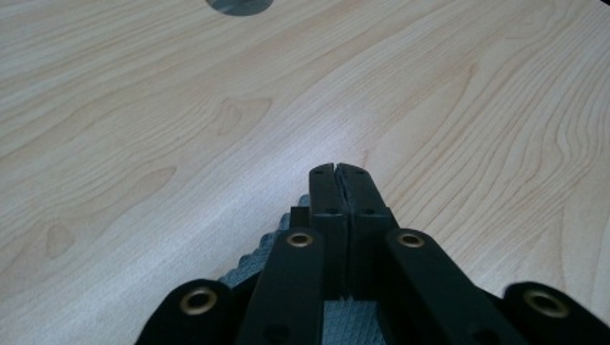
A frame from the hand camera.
Compute the depth of pixel [590, 163] in camera coordinates. Use cm.

18.8 cm

Is pixel [203, 296] more in the foreground than pixel [32, 266]? Return a boolean.

true

Of pixel [61, 217] and pixel [497, 200], which has the smaller depth?

pixel [61, 217]

